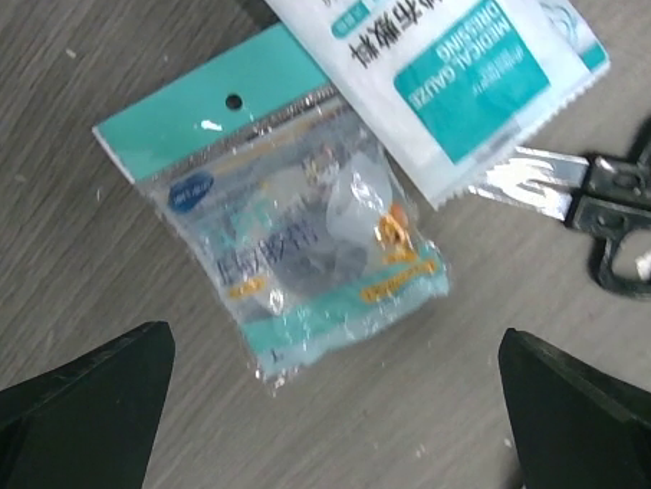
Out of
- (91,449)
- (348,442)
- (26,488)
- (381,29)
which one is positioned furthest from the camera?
(348,442)

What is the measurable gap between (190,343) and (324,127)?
0.291 feet

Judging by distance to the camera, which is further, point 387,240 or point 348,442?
point 348,442

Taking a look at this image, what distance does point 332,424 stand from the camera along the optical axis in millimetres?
208

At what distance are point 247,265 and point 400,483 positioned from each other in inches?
4.28

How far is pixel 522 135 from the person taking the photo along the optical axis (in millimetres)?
166

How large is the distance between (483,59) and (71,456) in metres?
0.140

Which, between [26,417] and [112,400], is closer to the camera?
[26,417]

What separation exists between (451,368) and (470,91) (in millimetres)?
97

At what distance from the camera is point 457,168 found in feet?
0.550

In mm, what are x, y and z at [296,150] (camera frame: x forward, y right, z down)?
(171, -8, -28)

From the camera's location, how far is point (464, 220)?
185 millimetres

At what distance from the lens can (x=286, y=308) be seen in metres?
0.183

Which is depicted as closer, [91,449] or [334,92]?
[91,449]

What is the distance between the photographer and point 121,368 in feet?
0.382

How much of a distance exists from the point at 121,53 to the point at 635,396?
0.523 feet

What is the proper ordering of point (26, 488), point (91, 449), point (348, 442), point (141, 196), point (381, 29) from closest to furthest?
1. point (26, 488)
2. point (91, 449)
3. point (381, 29)
4. point (141, 196)
5. point (348, 442)

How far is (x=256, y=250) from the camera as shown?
17.8 cm

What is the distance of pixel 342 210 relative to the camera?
17.2 centimetres

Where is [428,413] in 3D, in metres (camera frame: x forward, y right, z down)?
(0.207, 0.039, 0.063)

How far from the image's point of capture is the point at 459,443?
0.211 metres

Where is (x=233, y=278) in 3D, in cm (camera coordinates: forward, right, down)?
(18.3, -3.0, 1.1)
